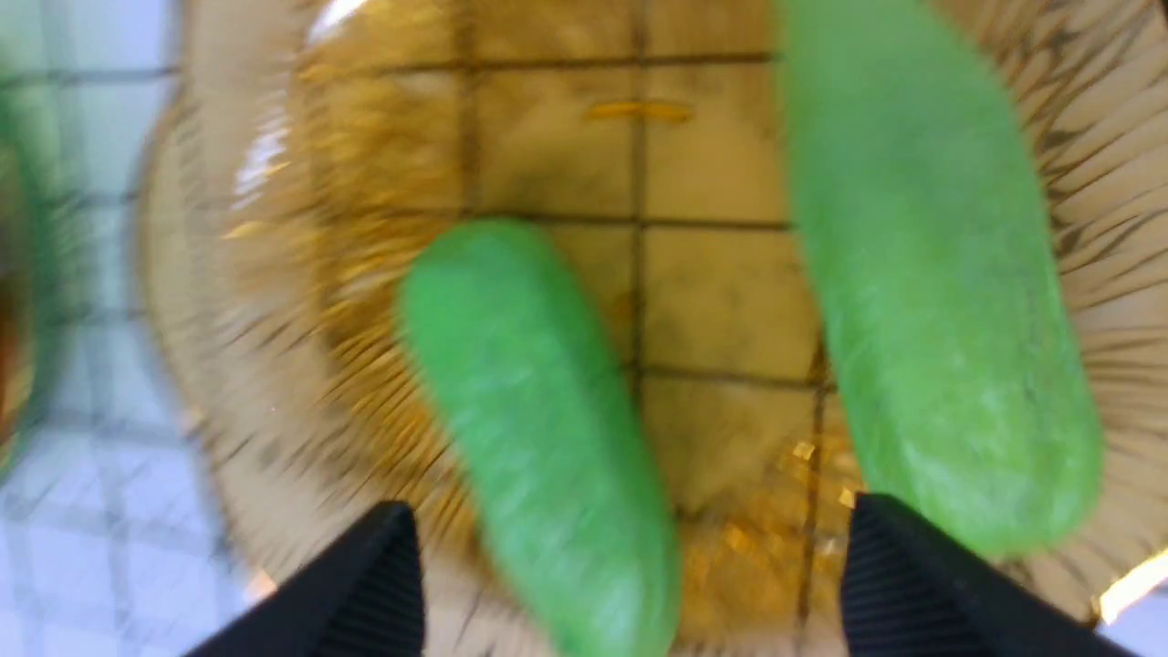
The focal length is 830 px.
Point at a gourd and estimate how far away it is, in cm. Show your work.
Location: (521, 375)
Edge pixels: (467, 478), (635, 411)
Size in pixels = √((635 - 467)² + (478 - 411)²) = 181 px
Physical size ≈ 4.3 cm
Depth = focal length · physical size / size in pixels = 830 · 4.3 / 181 = 19.7 cm
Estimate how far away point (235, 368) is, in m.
0.27
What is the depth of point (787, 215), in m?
0.20
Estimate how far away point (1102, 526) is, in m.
0.20
